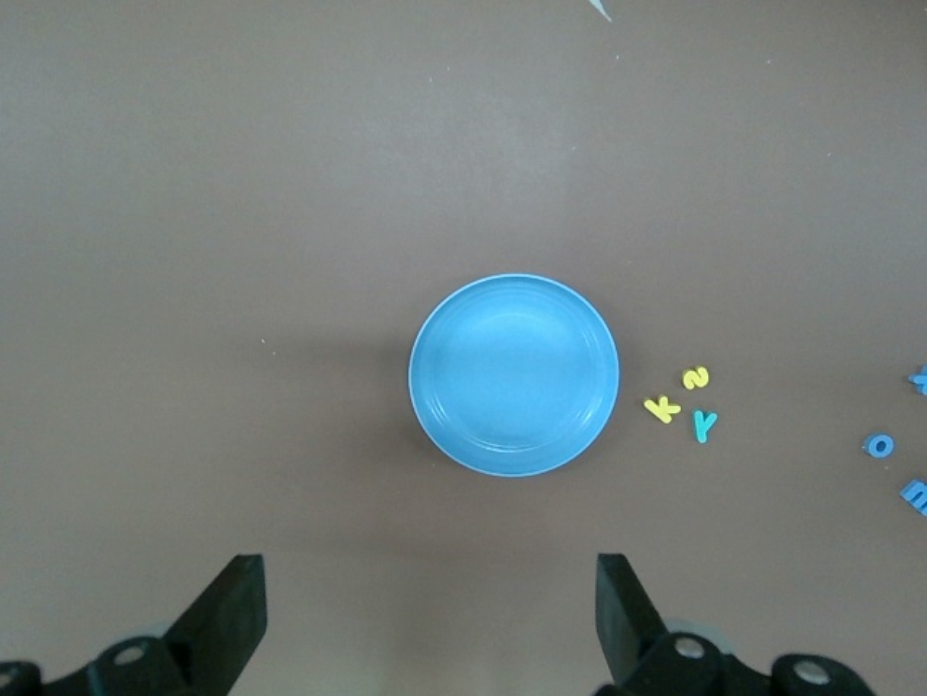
How far ahead of the fingertips is the blue plate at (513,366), measured along the gripper's pointing direction (centimetres)? Use a full sentence. -> The approach-axis offset between the TCP and the blue plate is 38.7cm.
Which direction and how far sideways to align the fingertips with the blue plate (centimetres)? Use a full sentence. -> For the fingers to line up with the blue plate, the hand should shift 5.4cm right.
In this camera frame, is the blue plate above or below where the gripper is pointing, i.e. should it move up or down? Use a full sentence. -> For pointing at the blue plate, the required shift in the wrist image is up.
